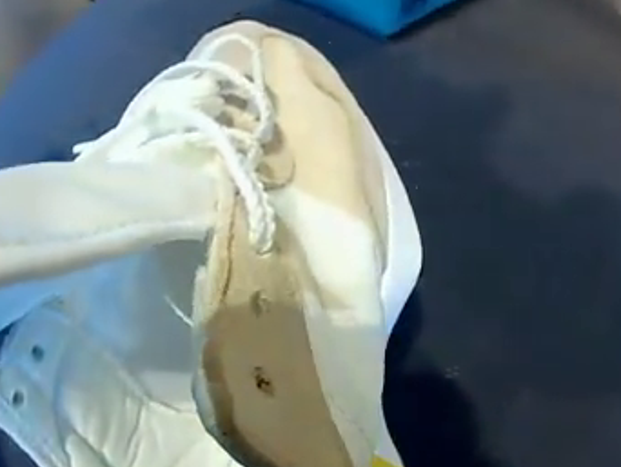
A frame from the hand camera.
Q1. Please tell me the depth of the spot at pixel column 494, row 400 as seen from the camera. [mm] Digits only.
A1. 201

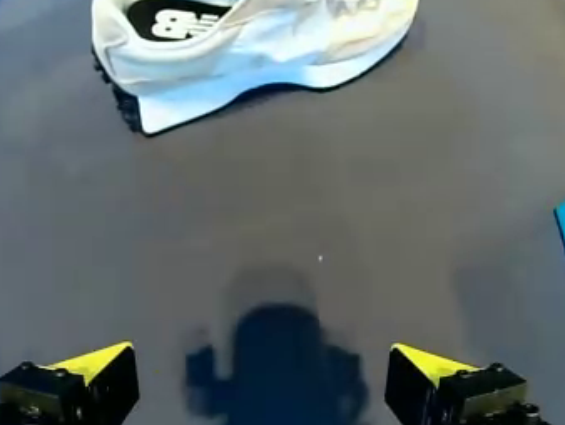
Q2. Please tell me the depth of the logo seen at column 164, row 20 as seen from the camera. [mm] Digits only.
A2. 220

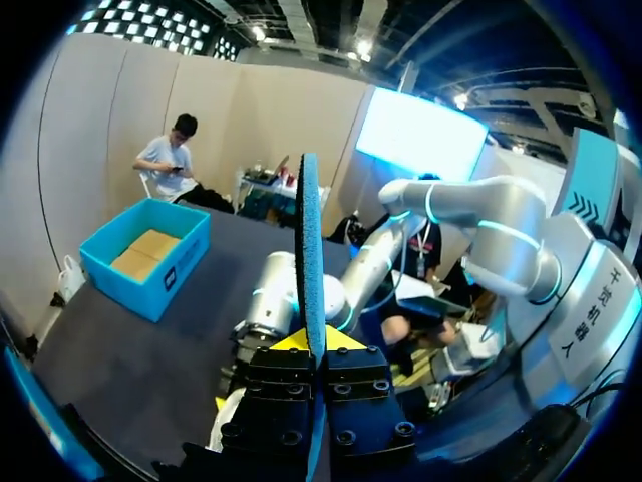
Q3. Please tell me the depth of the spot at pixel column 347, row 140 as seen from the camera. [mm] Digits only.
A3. 1946

